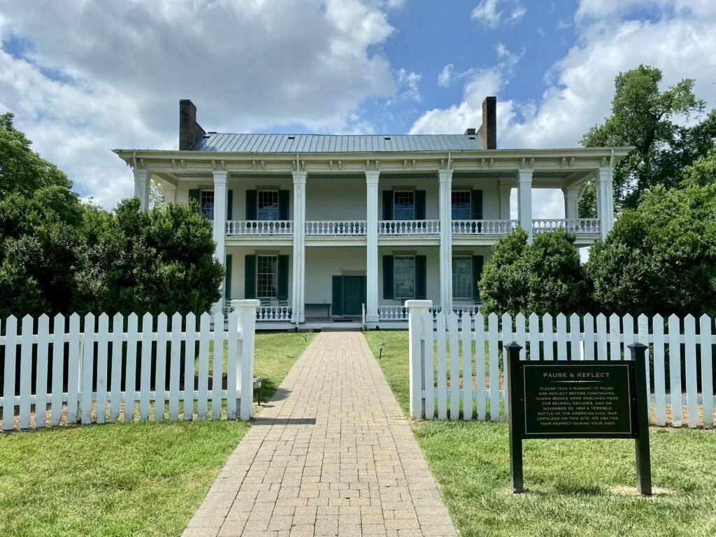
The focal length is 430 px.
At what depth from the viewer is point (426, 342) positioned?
532 centimetres

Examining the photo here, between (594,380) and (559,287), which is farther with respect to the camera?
(559,287)

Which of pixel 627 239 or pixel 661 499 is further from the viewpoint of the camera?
pixel 627 239

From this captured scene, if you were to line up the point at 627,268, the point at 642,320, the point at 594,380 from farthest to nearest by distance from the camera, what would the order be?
the point at 627,268 > the point at 642,320 > the point at 594,380

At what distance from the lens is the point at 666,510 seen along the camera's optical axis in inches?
123

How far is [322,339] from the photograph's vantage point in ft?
50.0

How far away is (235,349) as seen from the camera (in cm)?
529

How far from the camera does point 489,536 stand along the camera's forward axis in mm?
2766

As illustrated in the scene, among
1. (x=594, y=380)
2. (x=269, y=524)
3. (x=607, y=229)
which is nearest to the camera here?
(x=269, y=524)

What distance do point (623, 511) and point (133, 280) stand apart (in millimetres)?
6791

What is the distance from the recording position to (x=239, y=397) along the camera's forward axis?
215 inches

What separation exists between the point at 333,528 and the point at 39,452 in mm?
3319

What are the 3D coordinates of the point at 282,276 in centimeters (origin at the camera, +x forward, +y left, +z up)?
(2091, 365, -39)

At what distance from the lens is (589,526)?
2.92m

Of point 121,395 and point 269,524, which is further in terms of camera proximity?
point 121,395

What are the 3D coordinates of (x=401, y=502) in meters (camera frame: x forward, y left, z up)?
(3.25, -0.32, -1.76)

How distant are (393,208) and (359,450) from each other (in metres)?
17.7

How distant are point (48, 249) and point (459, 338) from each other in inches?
253

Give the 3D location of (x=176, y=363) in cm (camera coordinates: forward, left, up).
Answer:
(516, 217, -114)

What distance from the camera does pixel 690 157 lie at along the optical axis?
28328mm

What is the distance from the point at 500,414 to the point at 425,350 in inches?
50.4

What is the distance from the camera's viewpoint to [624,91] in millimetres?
29969

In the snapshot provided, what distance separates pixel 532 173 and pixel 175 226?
53.8 ft
